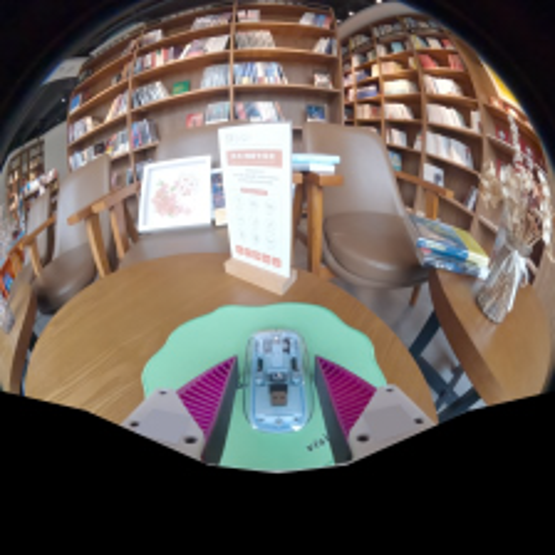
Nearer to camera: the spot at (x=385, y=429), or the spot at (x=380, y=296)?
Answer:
The spot at (x=385, y=429)
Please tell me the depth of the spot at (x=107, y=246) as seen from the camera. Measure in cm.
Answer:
About 69.0 cm
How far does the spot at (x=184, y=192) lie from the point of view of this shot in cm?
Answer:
About 72.8 cm
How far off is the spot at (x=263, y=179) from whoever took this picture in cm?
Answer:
About 23.7 cm
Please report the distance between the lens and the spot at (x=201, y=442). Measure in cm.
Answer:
About 6.2 cm
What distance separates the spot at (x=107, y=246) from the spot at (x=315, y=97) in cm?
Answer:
About 199.1 cm
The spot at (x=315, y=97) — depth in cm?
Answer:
About 144.1 cm
